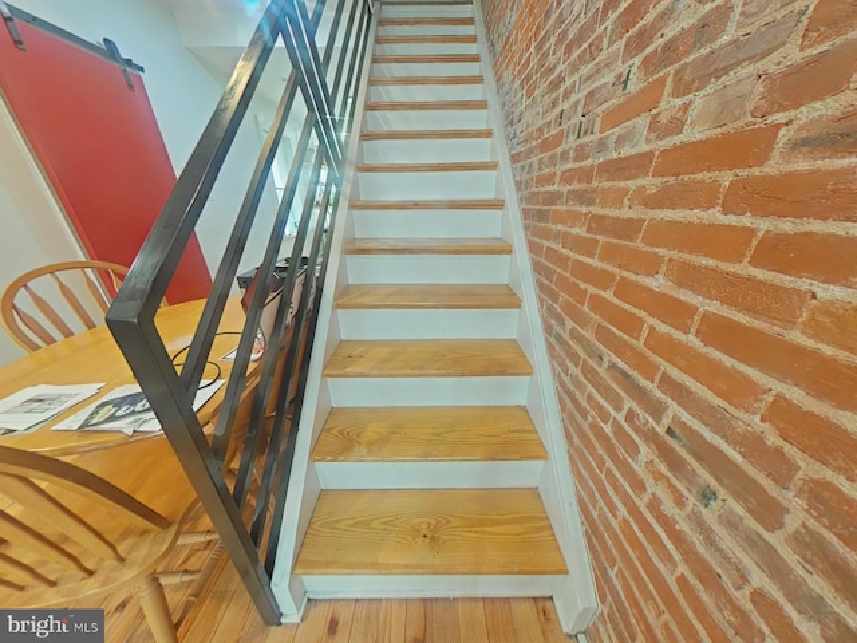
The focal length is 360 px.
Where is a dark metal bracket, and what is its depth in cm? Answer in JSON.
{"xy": [119, 62], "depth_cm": 195.6}
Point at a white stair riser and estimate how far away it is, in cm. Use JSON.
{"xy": [430, 586], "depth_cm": 96.4}
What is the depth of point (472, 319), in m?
1.272
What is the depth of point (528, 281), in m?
1.203
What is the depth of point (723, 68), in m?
0.539
